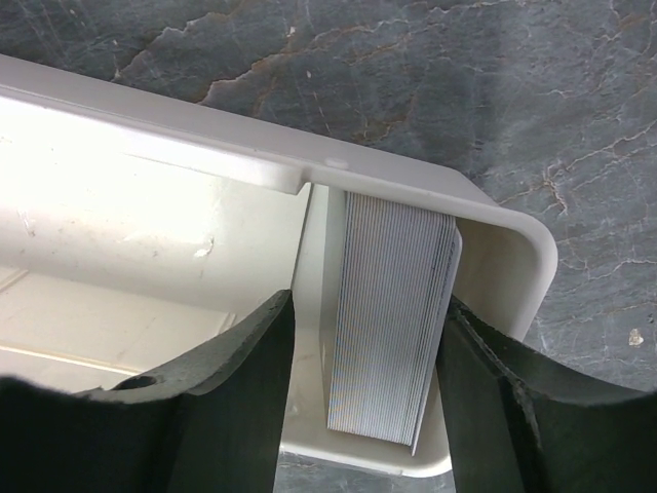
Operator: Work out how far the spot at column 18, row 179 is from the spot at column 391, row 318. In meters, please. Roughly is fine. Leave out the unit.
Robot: 0.15
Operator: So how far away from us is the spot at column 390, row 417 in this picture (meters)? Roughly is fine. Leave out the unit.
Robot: 0.14
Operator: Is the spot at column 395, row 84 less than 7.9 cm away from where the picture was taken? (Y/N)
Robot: N
